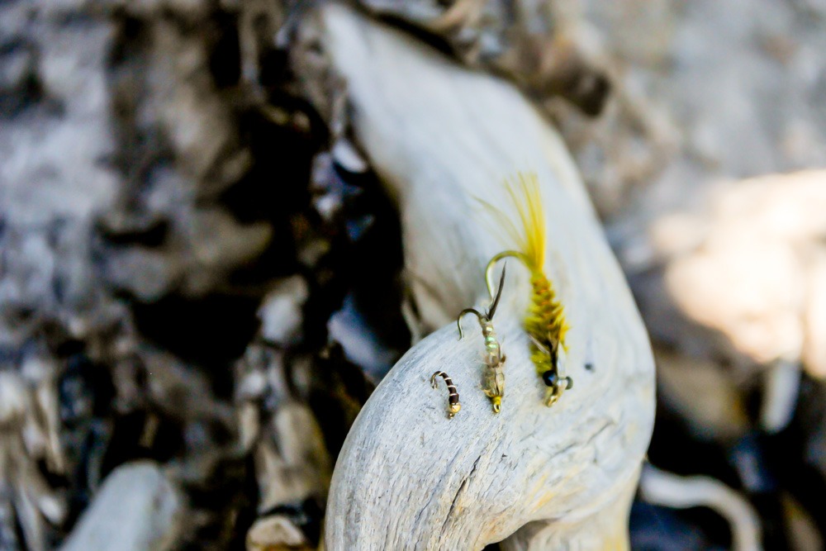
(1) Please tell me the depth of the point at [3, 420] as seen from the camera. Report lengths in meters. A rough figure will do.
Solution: 0.19 meters
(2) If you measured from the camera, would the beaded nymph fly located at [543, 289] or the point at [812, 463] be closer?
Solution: The beaded nymph fly located at [543, 289]
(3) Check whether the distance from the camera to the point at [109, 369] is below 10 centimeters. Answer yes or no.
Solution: No
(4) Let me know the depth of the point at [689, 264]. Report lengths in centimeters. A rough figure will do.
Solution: 20 centimeters
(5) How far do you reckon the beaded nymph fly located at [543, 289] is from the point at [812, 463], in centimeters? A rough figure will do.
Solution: 8 centimeters
